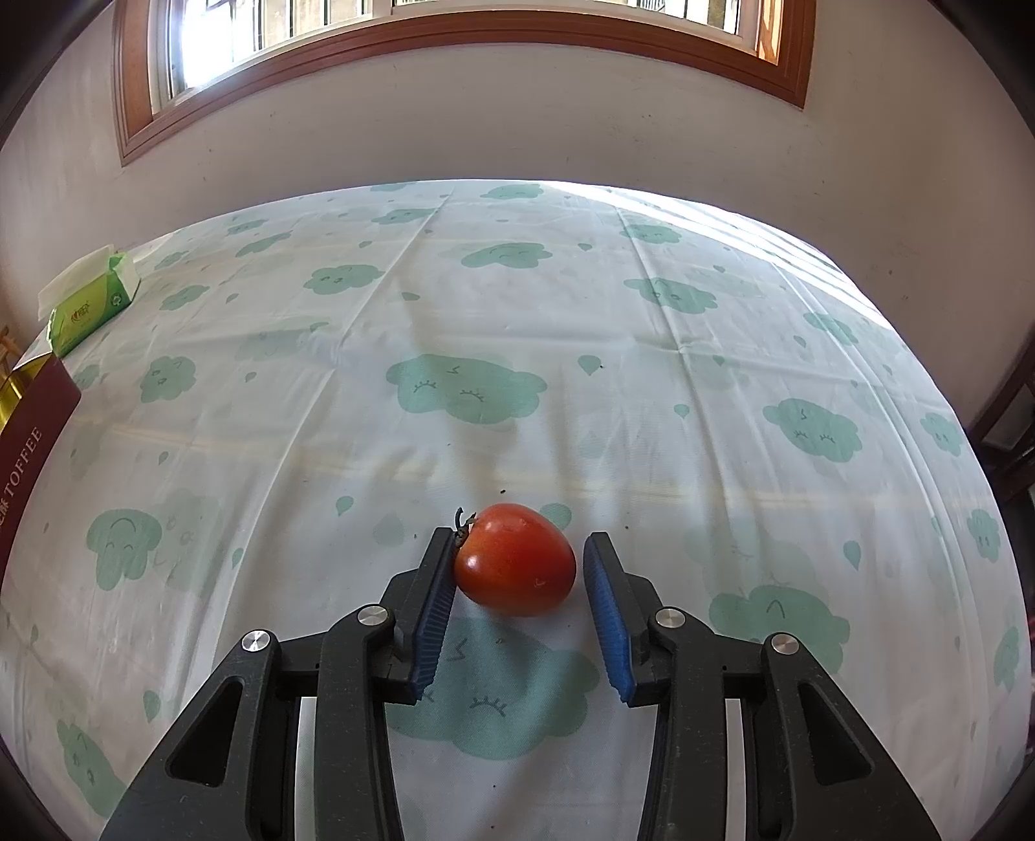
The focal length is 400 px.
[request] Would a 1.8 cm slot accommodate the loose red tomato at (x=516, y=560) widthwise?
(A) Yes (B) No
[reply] B
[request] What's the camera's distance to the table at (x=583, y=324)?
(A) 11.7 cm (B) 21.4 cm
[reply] B
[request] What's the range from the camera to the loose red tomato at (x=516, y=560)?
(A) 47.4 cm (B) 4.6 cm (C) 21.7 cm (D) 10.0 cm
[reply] D
